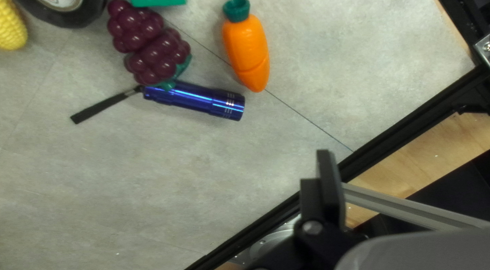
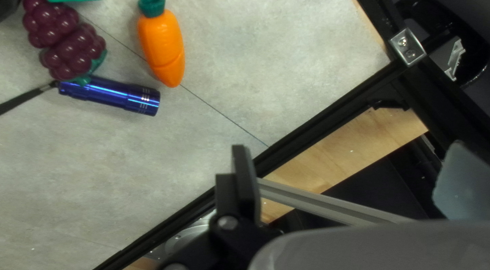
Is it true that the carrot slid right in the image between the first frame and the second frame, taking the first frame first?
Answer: no
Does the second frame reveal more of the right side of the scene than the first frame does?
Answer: yes
